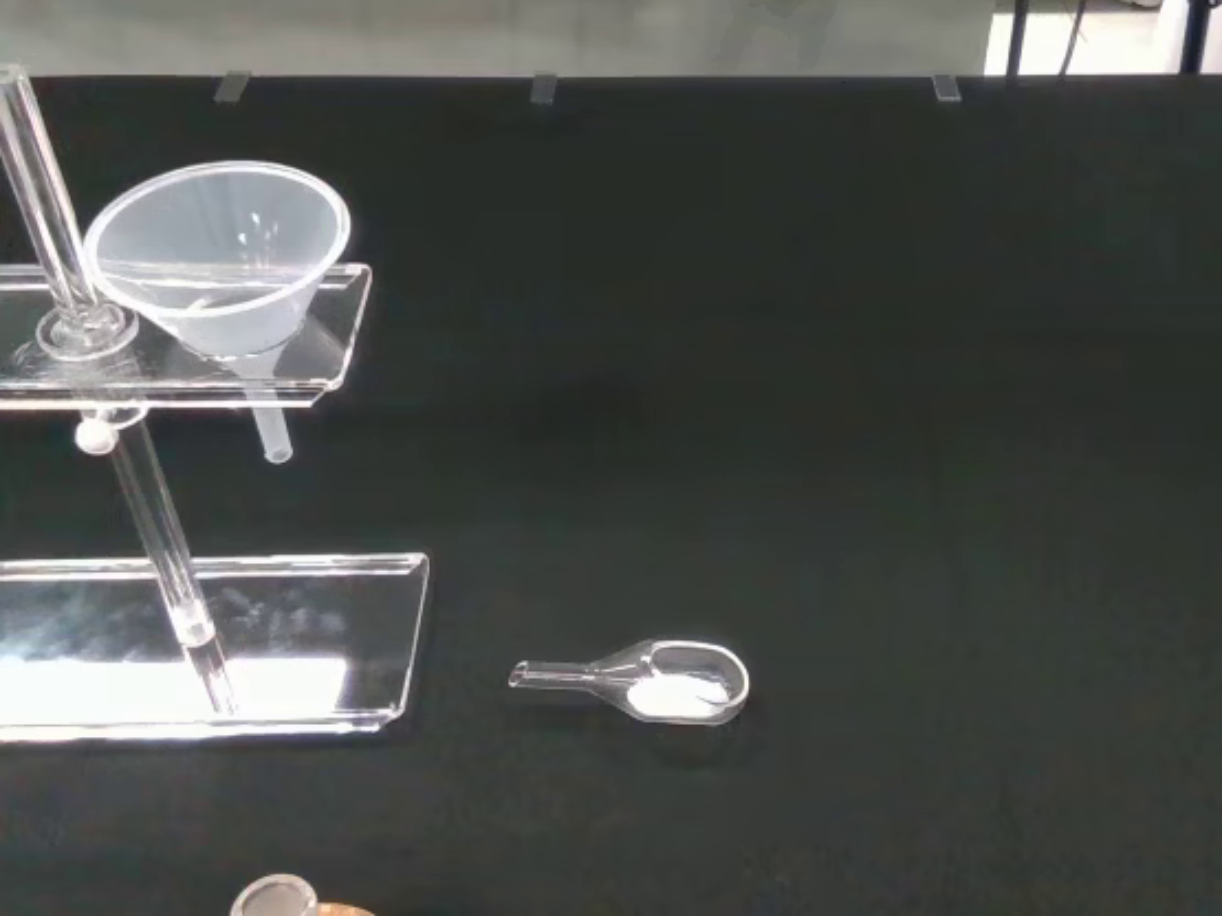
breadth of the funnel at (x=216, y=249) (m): 0.08
